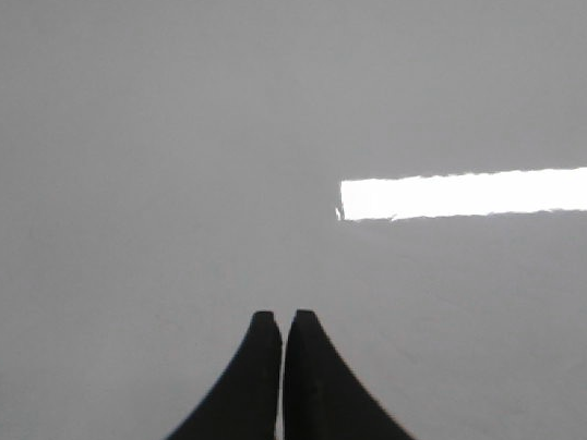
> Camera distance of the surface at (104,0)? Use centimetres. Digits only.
35.6
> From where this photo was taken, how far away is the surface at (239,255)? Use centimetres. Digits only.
28.7
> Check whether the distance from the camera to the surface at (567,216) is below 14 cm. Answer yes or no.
no
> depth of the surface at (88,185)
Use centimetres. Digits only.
30.5
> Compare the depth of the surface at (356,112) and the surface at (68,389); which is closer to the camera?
surface at (68,389)
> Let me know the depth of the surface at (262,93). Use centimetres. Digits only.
32.6
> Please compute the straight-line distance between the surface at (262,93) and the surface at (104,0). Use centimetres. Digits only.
13.2
